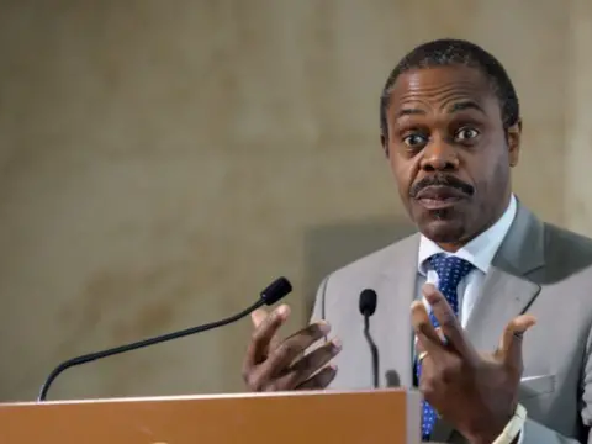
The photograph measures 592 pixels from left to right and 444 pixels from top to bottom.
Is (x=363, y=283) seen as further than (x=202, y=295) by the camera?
No

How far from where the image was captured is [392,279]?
16.4 feet

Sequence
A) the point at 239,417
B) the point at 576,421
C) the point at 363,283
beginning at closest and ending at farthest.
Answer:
the point at 239,417 < the point at 576,421 < the point at 363,283

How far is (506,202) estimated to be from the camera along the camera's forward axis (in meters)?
4.88

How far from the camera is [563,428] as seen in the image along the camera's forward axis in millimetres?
4251

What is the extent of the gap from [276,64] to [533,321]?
3556mm

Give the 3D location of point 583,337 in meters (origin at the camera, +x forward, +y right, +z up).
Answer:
(4.34, 0.58, -0.23)

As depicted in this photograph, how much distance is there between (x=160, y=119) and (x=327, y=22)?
0.62 metres

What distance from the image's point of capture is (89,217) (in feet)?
23.0

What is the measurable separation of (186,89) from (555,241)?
242 centimetres

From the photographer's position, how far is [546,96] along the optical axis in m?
6.47

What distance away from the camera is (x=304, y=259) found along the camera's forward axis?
6692mm

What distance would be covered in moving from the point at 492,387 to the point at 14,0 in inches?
162

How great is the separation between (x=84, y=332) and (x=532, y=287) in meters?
2.62

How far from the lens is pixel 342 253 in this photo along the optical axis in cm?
664

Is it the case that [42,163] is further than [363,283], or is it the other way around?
[42,163]

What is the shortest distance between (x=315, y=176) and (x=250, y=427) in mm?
3849

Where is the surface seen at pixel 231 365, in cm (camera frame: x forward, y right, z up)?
(674, -20, -45)

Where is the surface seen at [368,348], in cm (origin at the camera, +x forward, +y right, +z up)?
(478, 16, -28)

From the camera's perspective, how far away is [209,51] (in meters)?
7.02

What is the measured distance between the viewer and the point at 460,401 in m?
3.58

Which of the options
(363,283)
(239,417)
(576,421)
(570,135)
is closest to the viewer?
(239,417)

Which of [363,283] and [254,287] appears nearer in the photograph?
[363,283]
